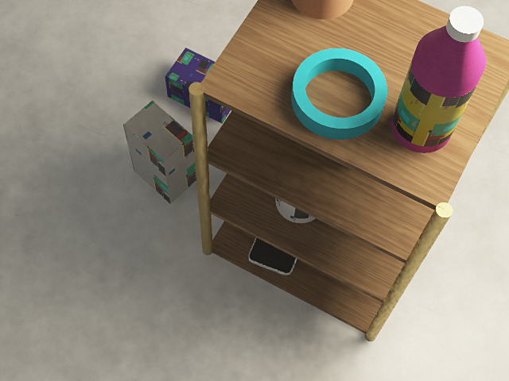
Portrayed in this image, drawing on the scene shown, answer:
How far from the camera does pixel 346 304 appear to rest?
4.319 ft

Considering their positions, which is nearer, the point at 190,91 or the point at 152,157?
the point at 190,91

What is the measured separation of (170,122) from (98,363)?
39.4 centimetres

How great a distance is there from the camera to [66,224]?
137.3cm

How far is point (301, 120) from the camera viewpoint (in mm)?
891

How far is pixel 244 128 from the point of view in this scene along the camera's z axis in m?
1.076

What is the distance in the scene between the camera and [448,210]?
854mm

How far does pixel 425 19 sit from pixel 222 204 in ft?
1.363

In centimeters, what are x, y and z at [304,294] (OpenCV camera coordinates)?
(8.0, 16.8, 132.2)

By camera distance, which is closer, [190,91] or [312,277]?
[190,91]

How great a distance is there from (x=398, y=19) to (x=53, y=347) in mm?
736

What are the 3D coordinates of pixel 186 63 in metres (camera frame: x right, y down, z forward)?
(-0.119, -0.223, 1.435)

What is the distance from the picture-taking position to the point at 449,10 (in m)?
1.586

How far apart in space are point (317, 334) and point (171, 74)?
0.513 meters

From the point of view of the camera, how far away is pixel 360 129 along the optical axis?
2.874ft

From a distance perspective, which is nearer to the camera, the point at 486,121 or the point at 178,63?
the point at 486,121

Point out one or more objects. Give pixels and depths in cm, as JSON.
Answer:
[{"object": "box", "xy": [161, 152], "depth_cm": 125.4}]

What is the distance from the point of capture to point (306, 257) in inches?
46.26
